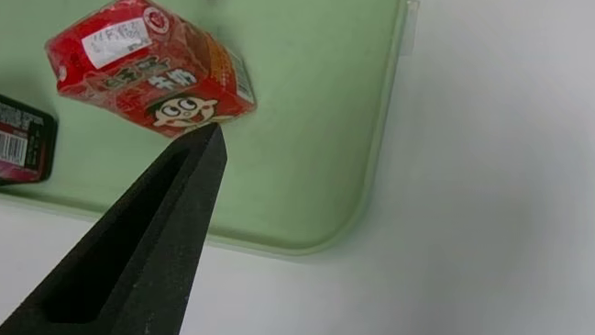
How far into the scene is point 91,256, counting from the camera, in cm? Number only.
8.8
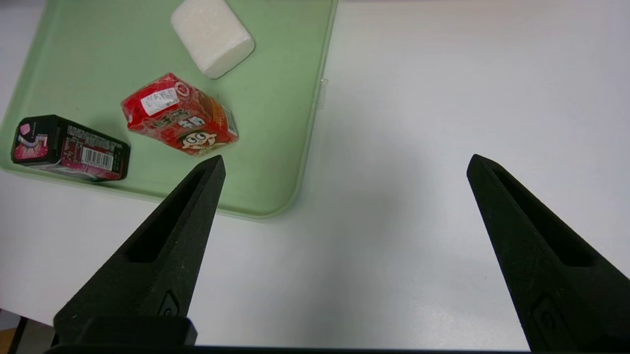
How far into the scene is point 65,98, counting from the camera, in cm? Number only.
37.6
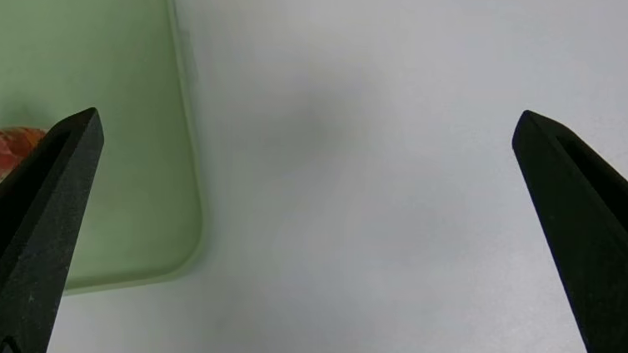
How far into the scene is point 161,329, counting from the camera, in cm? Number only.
31.1
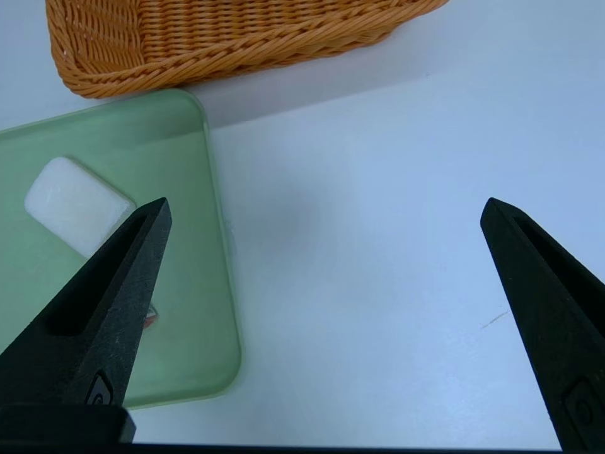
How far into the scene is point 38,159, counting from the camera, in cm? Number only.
38.0
